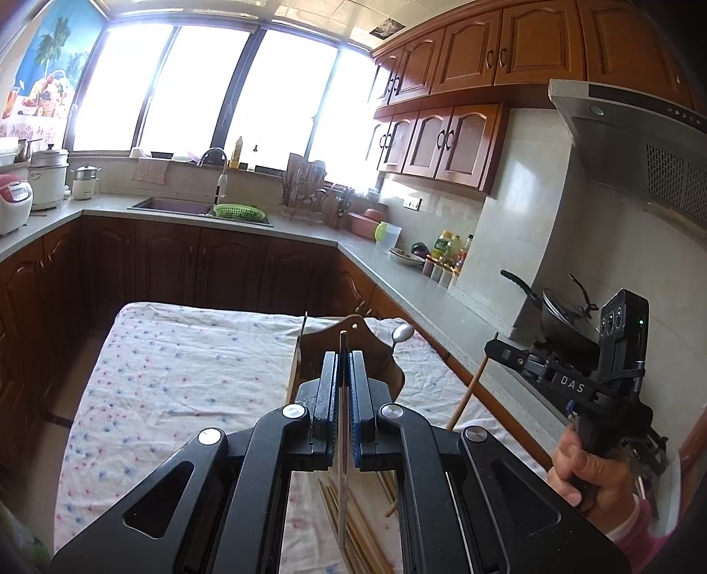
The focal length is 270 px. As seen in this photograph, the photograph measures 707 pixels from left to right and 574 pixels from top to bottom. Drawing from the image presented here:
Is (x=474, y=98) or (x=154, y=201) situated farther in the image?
(x=154, y=201)

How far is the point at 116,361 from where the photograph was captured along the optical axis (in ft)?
1.128

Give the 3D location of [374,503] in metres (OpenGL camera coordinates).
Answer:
(0.046, -0.283, -0.278)

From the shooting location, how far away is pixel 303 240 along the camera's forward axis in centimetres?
137.1

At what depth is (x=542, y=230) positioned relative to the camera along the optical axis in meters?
0.721

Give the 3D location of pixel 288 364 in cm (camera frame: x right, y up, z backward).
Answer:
(-10.0, -14.4, -51.2)

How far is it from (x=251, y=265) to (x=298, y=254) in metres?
0.250

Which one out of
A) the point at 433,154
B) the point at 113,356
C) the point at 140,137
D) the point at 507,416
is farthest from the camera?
the point at 140,137

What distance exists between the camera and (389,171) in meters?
1.527

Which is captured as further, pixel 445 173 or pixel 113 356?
pixel 445 173

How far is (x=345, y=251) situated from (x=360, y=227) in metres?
0.507

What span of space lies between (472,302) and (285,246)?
0.919 metres

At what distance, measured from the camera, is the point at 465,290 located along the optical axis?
3.398 ft

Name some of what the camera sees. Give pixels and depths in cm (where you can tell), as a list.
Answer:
- wok (560,318): 53.1 cm
- green basket (238,211): 129.4 cm
- sink (176,205): 139.8 cm
- thin metal chopstick (343,440)

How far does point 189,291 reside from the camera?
4.146 ft

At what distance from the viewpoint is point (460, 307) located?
97.3cm

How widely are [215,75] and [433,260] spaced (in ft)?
6.366

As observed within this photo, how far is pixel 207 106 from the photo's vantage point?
56.81 inches
